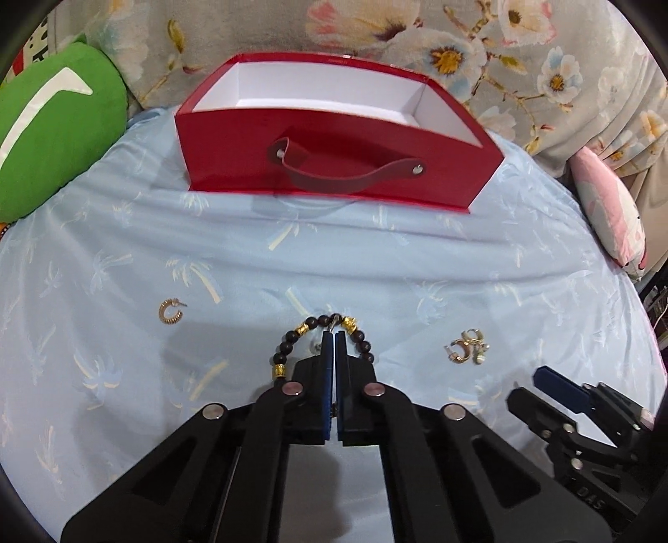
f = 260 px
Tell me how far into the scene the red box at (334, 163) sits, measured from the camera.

Depth: 0.218 meters.

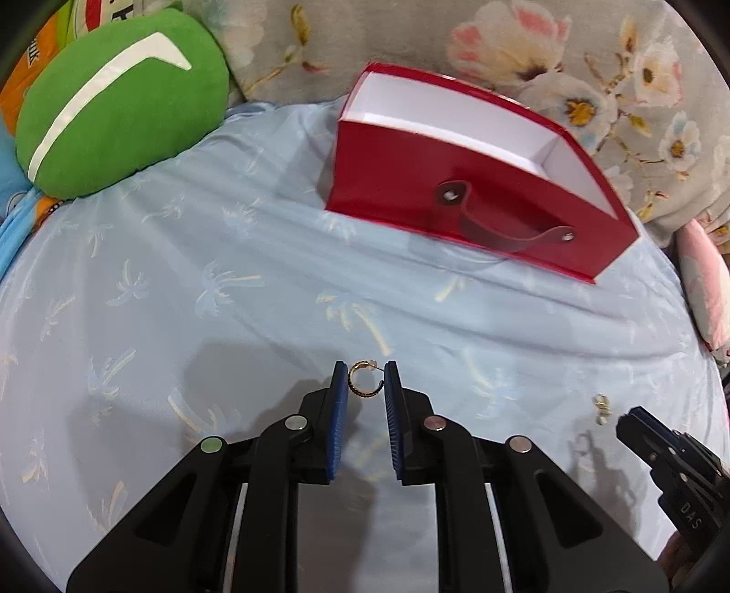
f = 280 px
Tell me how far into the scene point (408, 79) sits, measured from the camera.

Depth: 0.307 meters.

